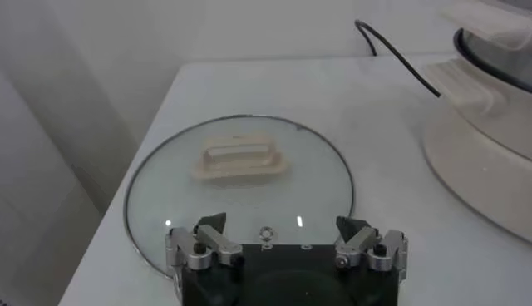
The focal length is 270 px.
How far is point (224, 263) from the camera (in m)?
0.147
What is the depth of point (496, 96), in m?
0.241
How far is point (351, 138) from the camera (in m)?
0.410
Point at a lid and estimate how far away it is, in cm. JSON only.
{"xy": [246, 165], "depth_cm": 31.8}
